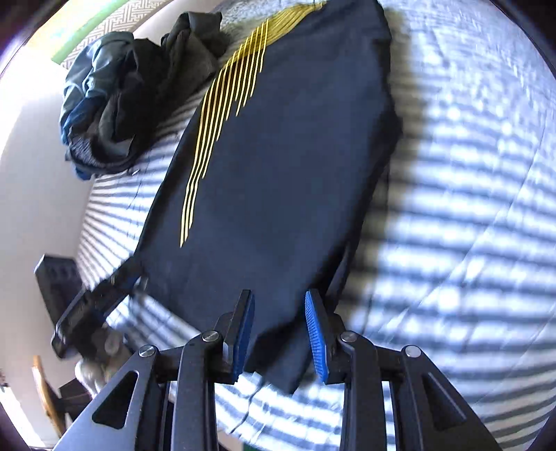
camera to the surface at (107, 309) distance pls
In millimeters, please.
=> 182 mm.
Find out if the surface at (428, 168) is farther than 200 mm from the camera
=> no
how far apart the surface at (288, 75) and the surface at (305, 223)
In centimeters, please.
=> Roughly 16.0 cm.
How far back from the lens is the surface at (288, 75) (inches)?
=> 6.8 in, roughly.
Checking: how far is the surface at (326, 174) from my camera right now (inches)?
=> It's about 5.5 in away.
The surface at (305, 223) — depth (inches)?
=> It's 5.6 in away.
